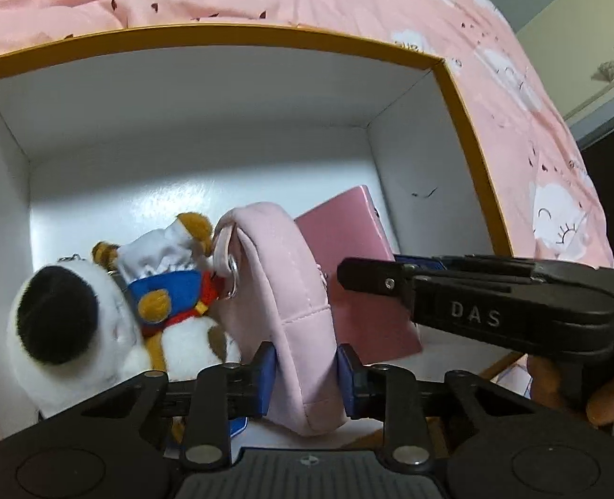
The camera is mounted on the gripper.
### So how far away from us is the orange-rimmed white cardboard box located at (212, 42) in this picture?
Around 15.8 centimeters.

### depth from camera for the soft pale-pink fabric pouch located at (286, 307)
Estimated at 13.3 centimeters.

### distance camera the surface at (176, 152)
It's roughly 24.1 centimeters from the lens.

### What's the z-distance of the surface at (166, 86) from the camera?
Its depth is about 18.2 centimeters.

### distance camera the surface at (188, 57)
16.3 centimeters from the camera.

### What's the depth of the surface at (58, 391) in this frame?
That's 11.5 centimeters.

